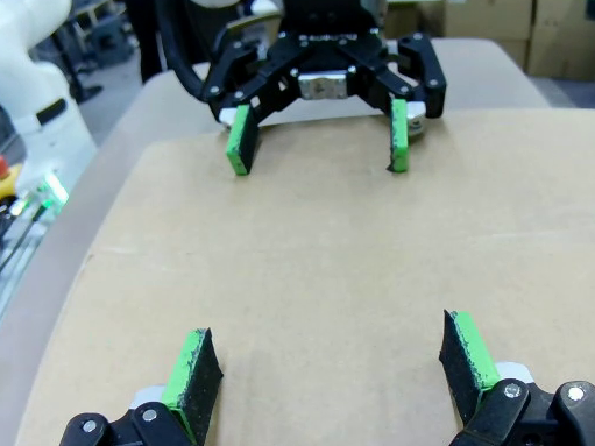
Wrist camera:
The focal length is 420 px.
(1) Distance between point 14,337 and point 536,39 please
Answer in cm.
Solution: 259.8 centimeters
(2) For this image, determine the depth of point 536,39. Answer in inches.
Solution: 78.2 inches
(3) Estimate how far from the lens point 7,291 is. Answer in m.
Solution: 0.547 meters
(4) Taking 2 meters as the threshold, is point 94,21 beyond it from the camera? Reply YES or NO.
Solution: YES
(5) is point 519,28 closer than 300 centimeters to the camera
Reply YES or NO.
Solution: YES
